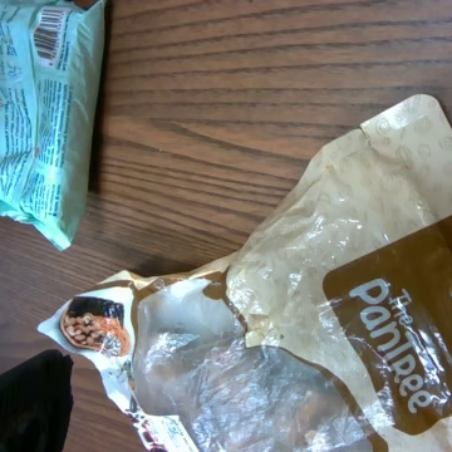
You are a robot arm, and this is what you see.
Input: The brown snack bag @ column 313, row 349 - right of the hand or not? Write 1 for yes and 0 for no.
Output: 1
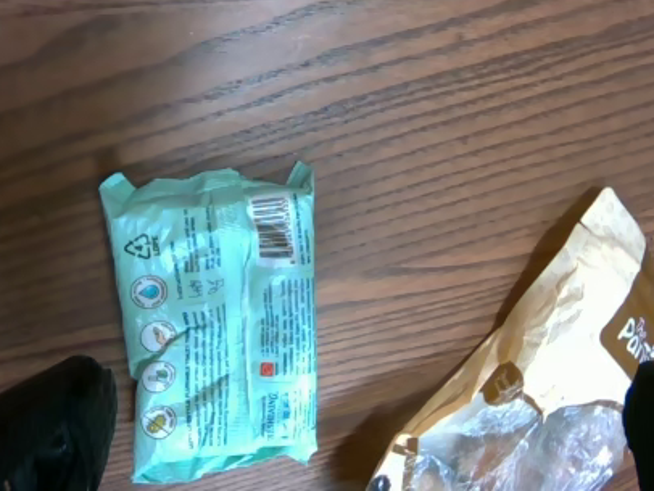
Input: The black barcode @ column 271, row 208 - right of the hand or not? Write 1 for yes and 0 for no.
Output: 0
